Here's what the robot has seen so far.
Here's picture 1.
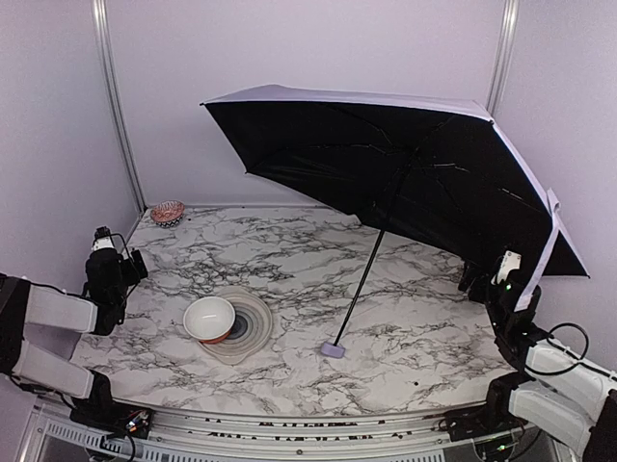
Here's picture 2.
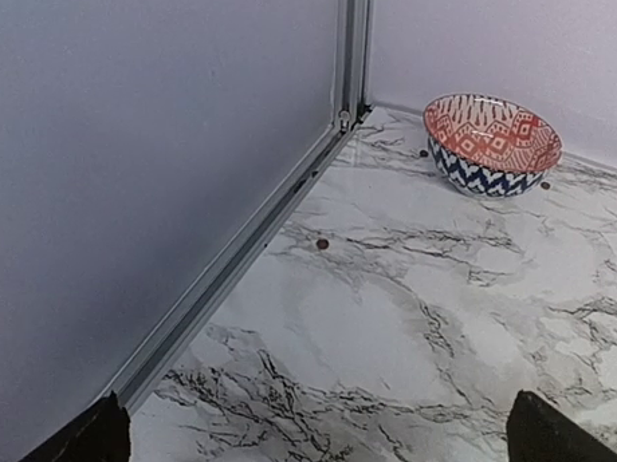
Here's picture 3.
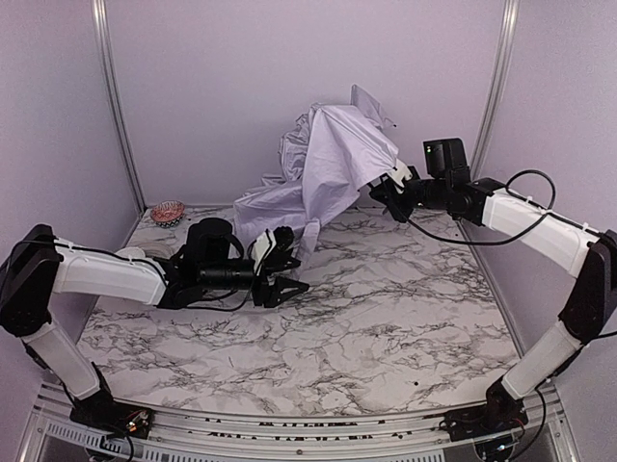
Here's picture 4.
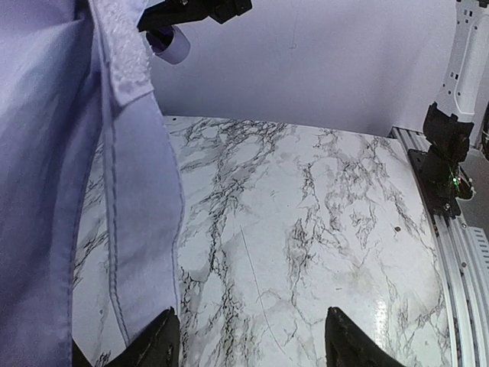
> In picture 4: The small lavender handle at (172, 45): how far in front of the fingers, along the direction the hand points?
About 16.3 centimeters.
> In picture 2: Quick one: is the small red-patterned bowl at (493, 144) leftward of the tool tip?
No.
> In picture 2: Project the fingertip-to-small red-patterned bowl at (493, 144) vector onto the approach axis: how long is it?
30.1 centimeters along the approach axis.
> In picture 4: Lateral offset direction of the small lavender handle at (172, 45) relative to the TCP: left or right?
My answer: left.
